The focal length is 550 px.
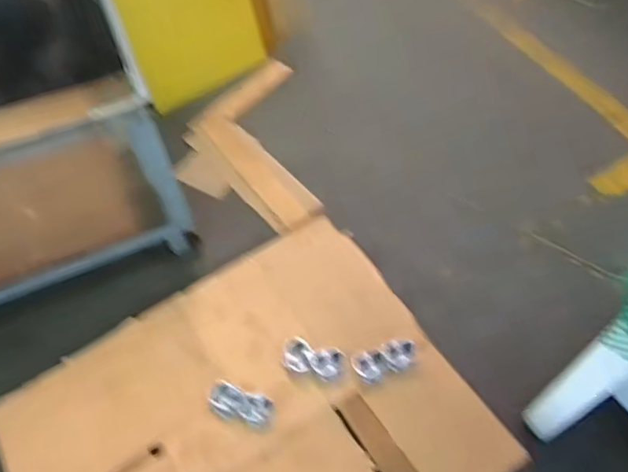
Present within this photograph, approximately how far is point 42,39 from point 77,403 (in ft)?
4.62

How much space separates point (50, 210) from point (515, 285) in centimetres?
128.8

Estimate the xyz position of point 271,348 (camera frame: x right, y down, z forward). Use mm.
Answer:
(-106, 281, 1381)

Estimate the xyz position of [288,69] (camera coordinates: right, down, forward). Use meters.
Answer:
(-0.091, -0.605, 1.991)

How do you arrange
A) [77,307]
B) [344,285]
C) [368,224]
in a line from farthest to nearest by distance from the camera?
[368,224] > [77,307] > [344,285]

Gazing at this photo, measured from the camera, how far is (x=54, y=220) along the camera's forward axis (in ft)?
4.27

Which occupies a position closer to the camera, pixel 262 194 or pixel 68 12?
pixel 262 194

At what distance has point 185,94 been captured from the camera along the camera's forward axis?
1952mm

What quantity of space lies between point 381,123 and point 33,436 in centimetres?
140.6

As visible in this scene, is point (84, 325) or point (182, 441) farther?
point (84, 325)

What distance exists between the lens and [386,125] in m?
1.93

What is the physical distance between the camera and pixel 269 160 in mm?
1822

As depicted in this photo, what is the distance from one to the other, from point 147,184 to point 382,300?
25.63 inches

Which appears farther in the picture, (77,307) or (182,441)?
(77,307)

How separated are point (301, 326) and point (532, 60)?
4.176ft

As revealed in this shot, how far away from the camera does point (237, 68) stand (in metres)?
1.98

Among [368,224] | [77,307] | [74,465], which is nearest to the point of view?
[74,465]

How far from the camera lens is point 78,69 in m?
2.09

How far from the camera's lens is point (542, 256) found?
1611 millimetres

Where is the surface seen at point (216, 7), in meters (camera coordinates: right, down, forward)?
(-0.329, -0.773, 1.860)

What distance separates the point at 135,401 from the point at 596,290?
1.26 m

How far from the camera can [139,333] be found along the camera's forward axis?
1392 mm

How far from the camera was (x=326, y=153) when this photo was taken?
1953mm
